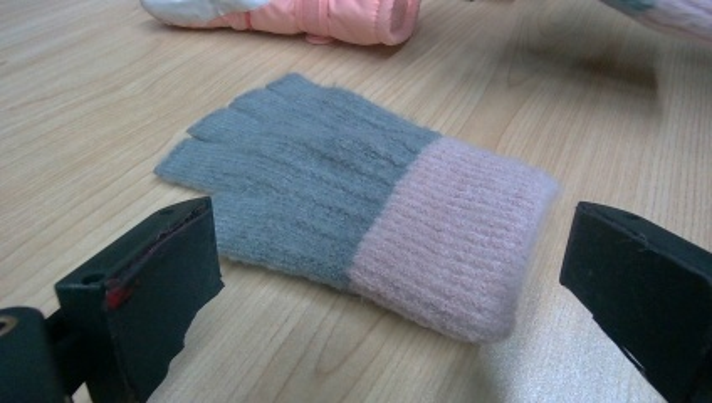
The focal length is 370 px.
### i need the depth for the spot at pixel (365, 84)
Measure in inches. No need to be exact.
approximately 8 inches

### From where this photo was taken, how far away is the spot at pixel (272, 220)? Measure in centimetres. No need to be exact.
approximately 14 centimetres

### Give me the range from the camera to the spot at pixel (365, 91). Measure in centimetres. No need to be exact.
approximately 21 centimetres

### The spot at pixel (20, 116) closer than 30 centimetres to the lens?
yes

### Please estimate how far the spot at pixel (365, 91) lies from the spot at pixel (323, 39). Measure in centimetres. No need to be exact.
approximately 6 centimetres

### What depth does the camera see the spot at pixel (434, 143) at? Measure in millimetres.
approximately 158 millimetres

